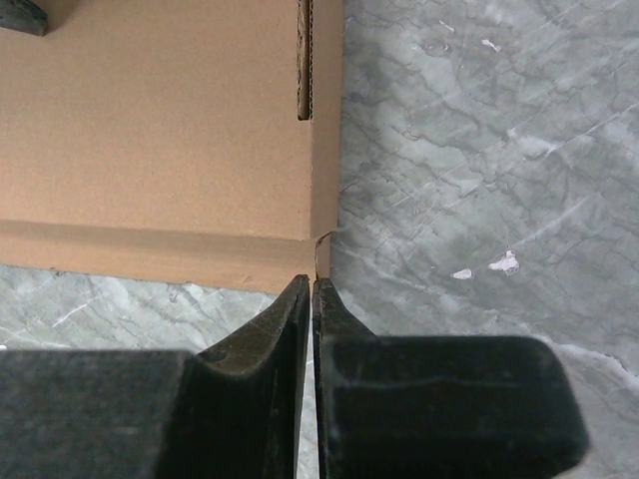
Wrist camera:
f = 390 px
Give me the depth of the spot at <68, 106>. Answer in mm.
Roughly 156 mm.
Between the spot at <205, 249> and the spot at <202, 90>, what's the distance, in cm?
Roughly 6.7 cm.
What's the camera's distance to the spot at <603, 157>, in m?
Roughly 0.133 m.
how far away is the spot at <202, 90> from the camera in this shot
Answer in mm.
Roughly 138 mm.
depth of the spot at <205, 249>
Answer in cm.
Roughly 17.0 cm.
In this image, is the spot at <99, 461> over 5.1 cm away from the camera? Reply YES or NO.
NO.
